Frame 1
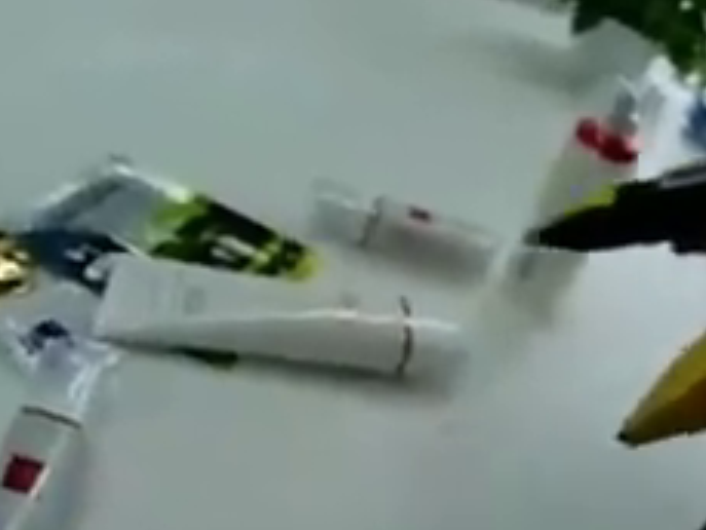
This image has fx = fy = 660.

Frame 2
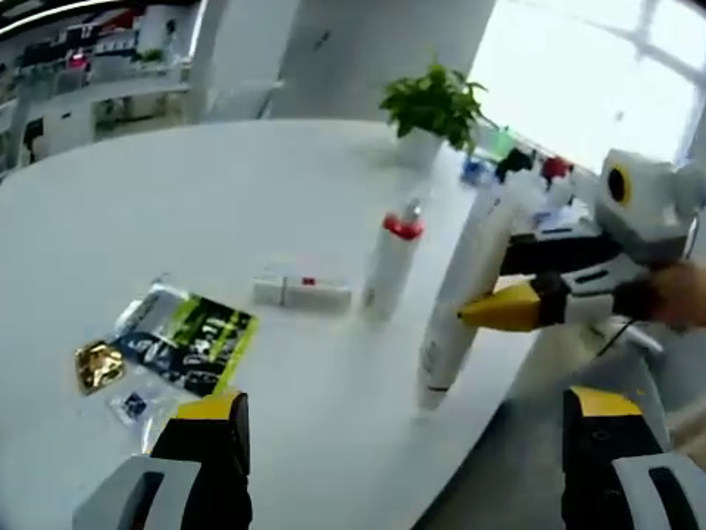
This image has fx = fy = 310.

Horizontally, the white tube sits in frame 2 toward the right.
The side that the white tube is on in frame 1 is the left.
